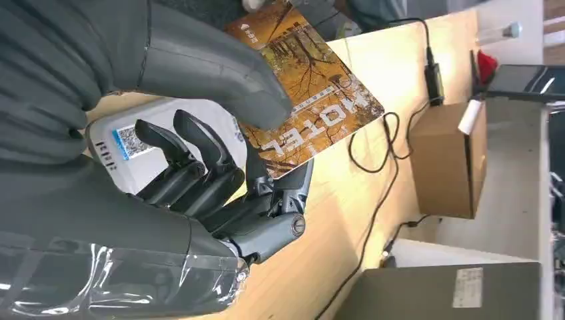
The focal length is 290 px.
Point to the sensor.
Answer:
(143, 150)

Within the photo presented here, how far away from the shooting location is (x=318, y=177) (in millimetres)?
428

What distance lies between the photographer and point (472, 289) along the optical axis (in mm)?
343

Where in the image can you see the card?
(313,107)
